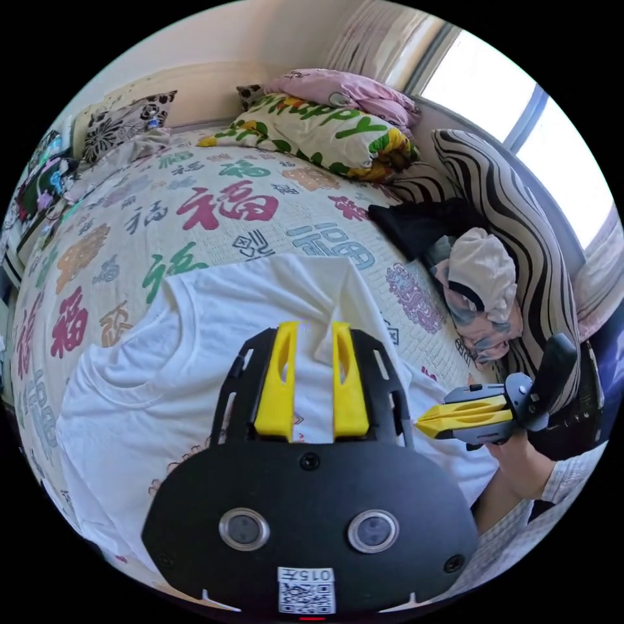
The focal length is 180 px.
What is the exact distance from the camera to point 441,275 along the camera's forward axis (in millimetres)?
345

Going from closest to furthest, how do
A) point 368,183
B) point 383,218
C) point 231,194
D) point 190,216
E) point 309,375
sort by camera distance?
point 309,375 < point 190,216 < point 231,194 < point 383,218 < point 368,183

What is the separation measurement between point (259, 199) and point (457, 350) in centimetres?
52.6

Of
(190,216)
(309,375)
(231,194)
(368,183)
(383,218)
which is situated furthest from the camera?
(368,183)

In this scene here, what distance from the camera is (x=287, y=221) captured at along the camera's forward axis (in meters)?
0.317

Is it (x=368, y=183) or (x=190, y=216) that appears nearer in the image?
(x=190, y=216)

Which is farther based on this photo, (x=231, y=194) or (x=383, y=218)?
(x=383, y=218)

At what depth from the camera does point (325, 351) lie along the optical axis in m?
0.221

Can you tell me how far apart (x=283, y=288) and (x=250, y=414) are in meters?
0.199

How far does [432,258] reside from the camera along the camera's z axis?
0.379 meters

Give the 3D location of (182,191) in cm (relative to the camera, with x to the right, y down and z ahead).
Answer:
(-31.2, -30.3, 30.1)

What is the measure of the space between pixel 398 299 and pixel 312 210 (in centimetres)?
26.1

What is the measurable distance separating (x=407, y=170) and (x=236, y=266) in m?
0.793

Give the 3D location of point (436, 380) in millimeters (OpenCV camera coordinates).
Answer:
(204, 102, 253)

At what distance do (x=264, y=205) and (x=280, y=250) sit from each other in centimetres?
14.3

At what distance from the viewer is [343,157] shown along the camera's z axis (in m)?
0.459

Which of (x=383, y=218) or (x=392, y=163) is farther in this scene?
(x=392, y=163)

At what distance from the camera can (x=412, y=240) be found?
1.214ft

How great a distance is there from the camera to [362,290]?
0.266 metres

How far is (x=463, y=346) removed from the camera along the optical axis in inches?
12.69

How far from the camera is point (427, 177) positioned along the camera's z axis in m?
0.497

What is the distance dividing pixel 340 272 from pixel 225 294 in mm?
178

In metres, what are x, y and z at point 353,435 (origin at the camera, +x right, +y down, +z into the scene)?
(0.015, 0.043, 0.059)
